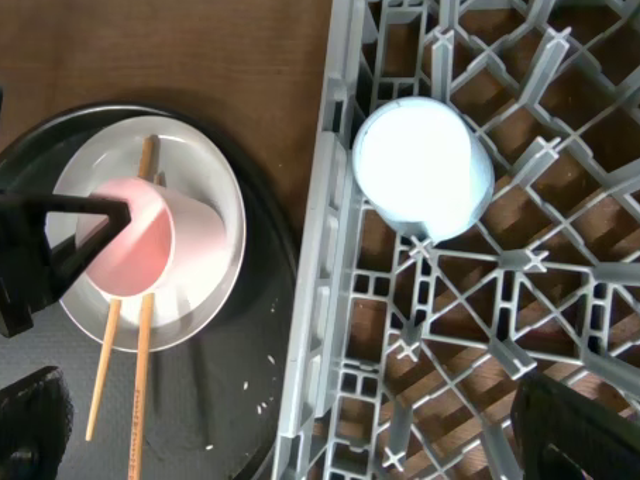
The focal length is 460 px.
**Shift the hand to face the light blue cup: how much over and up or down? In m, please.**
Right: 0.064 m, up: 0.006 m

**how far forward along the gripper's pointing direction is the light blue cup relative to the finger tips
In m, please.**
0.138 m

